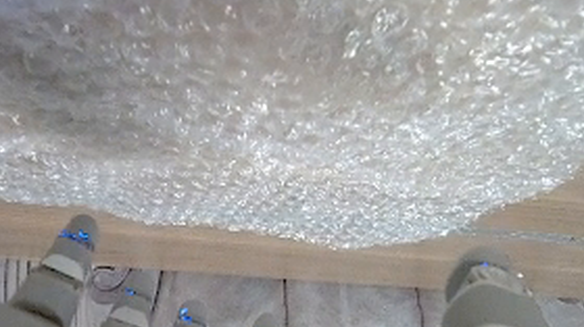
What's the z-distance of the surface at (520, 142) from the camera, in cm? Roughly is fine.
22 cm
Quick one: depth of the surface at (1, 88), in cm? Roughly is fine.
16 cm
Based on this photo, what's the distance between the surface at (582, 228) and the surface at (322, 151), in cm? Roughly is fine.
24 cm
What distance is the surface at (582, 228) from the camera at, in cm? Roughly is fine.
36 cm
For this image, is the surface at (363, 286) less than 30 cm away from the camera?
no
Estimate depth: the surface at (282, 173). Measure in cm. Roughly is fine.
24 cm
